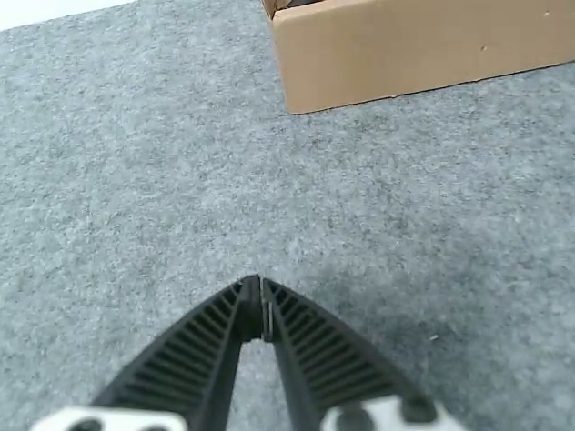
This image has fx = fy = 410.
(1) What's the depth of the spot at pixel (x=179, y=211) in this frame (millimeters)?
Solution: Approximately 236mm
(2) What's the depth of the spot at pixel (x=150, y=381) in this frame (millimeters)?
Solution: Approximately 86mm
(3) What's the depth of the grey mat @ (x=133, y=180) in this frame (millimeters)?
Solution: Approximately 256mm
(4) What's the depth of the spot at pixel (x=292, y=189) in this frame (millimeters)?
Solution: Approximately 233mm
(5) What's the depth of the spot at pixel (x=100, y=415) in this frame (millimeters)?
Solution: Approximately 73mm
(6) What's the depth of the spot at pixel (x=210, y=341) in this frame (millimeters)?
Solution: Approximately 100mm
